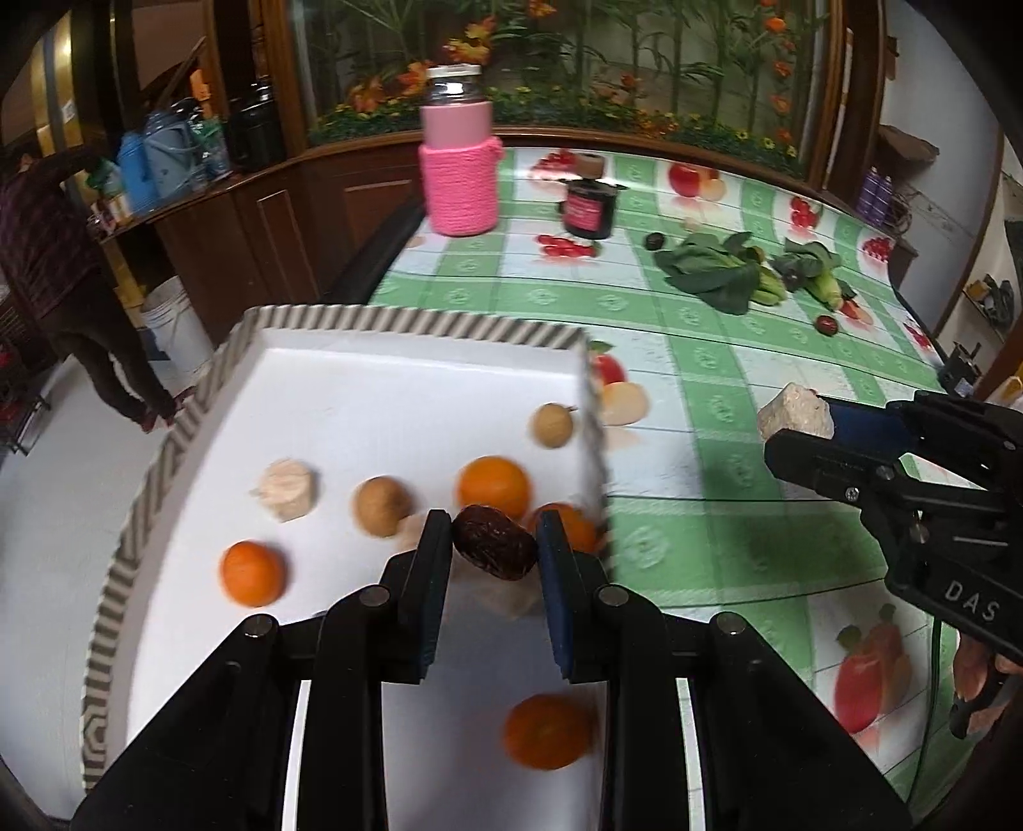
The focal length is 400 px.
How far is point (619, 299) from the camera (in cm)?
30.6
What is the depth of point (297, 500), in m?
0.168
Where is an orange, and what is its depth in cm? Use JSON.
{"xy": [250, 566], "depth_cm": 13.6}
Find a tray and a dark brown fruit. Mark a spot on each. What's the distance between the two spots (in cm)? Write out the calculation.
Tray: pixel (360, 394), depth ≈ 22.7 cm
Dark brown fruit: pixel (495, 543), depth ≈ 11.2 cm
Gap across the image ≈ 9.6 cm
Depth gap = 22.7 − 11.2 = 11.5 cm
Distance = √(gap across the image² + depth gap²) = √(9.6² + 11.5²) = 15.0 cm
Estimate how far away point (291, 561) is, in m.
0.161
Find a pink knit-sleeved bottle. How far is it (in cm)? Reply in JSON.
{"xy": [460, 154], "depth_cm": 30.8}
